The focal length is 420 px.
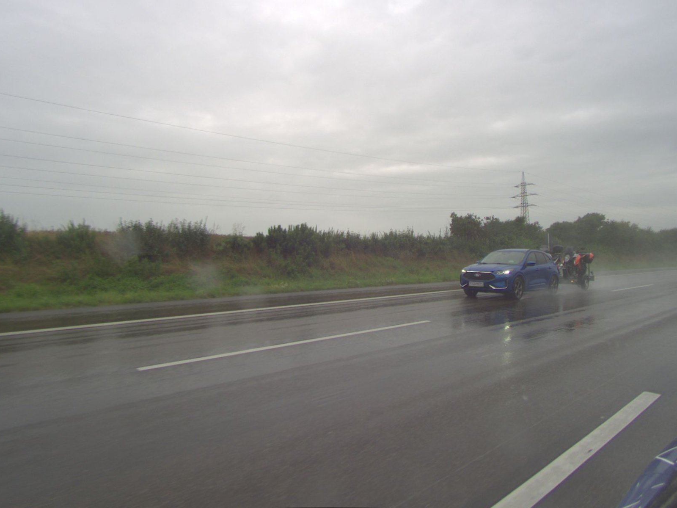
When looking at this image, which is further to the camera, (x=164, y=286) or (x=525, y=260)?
(x=164, y=286)

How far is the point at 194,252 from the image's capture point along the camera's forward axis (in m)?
18.7

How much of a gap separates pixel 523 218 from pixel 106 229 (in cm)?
3582

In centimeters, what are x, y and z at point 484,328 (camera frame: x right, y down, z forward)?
(470, 231, 1364)

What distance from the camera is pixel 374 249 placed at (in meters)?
27.0

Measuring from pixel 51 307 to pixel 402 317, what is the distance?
30.4 ft

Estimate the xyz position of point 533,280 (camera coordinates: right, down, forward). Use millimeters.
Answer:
(6454, 846, 14009)

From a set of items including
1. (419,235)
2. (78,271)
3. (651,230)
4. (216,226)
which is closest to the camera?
(78,271)

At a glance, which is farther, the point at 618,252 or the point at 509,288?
the point at 618,252

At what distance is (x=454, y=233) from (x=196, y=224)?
20785 mm

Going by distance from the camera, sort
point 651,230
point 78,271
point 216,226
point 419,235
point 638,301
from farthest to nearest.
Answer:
point 651,230 → point 419,235 → point 216,226 → point 78,271 → point 638,301

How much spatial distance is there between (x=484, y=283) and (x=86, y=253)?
45.9ft

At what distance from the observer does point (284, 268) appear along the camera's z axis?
1996cm

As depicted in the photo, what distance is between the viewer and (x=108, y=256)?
16177mm

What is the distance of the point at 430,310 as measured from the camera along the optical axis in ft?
34.2

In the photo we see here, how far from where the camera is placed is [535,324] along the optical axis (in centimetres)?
859

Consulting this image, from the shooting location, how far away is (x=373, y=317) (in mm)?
9580

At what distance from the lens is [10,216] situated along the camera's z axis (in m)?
14.9

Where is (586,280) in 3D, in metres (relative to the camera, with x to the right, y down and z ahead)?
(10.08, 1.05, 17.24)

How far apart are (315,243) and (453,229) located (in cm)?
1527

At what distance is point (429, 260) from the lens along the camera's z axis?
27928 millimetres

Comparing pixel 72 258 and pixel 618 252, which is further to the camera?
pixel 618 252

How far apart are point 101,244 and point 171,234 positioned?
3.02 meters
